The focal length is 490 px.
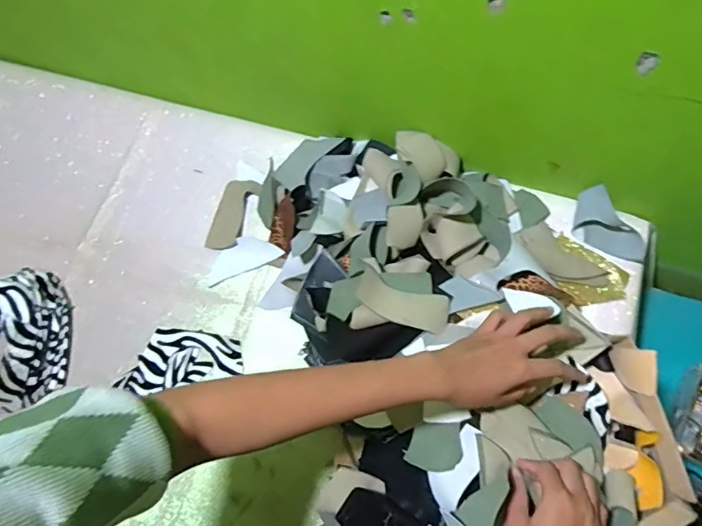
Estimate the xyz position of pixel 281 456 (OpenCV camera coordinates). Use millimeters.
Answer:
(-85, 241, 622)

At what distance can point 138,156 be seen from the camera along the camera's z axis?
79.3 cm

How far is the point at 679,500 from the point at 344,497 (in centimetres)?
32.7

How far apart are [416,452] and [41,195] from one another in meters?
0.702

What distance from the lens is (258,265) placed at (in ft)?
2.334

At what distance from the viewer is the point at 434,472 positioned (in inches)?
20.37

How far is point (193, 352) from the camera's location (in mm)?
680

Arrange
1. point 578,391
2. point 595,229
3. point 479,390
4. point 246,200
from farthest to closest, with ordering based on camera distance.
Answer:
1. point 246,200
2. point 595,229
3. point 578,391
4. point 479,390

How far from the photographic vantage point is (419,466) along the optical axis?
20.57 inches

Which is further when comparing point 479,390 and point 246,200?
point 246,200

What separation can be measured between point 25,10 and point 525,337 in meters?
1.153

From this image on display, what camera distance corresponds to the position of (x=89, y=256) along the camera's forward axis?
2.463 feet

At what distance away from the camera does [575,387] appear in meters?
0.521

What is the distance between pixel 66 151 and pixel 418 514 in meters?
0.759

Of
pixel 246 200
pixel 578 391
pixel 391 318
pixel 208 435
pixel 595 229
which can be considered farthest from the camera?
pixel 246 200

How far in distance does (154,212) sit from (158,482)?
0.516m

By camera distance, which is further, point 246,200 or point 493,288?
point 246,200

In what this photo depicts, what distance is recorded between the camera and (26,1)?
1006 millimetres

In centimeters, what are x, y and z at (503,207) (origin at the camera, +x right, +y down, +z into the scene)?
(21.4, -7.8, 68.0)

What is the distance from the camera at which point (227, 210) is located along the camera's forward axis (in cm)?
74.8

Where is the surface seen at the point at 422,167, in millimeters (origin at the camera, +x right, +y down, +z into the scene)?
(95, -126, 650)

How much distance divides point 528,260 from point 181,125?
0.577 m

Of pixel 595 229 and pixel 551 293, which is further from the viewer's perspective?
pixel 595 229
